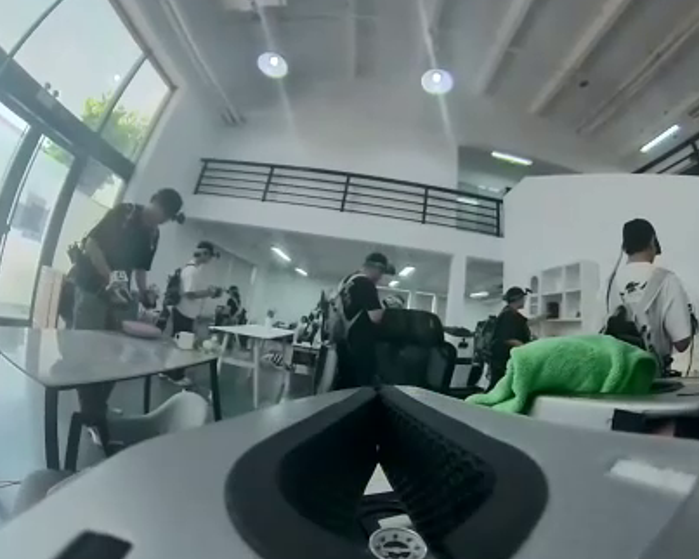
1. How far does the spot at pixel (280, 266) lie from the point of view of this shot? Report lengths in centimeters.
about 597.0 cm
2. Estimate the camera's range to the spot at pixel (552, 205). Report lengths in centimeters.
about 288.6 cm
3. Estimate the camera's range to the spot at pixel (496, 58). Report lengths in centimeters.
about 342.6 cm
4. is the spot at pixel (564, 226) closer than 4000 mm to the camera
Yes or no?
yes
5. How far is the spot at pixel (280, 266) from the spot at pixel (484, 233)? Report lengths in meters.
about 4.402 m
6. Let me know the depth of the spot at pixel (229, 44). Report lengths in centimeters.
about 382.6 cm
